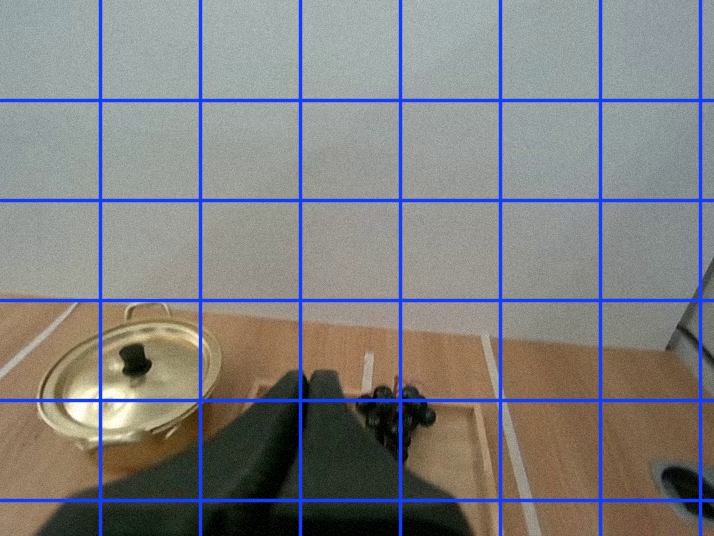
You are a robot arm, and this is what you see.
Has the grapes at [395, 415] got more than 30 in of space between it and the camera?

no

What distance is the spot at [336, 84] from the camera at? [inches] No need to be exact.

I'd say 18 in.

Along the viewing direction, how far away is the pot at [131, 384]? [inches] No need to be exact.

16 in from the camera.

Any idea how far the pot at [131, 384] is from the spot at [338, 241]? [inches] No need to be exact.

Roughly 11 in.

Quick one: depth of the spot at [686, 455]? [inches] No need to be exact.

Looks like 18 in.

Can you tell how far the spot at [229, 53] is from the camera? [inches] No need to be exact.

I'd estimate 18 in.

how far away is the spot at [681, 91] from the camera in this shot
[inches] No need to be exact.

I'd estimate 18 in.

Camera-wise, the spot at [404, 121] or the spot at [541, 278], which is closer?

The closer one is the spot at [404, 121].

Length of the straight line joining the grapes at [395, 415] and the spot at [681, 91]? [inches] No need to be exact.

I get 18 in.

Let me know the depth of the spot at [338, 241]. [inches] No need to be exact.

22 in from the camera.

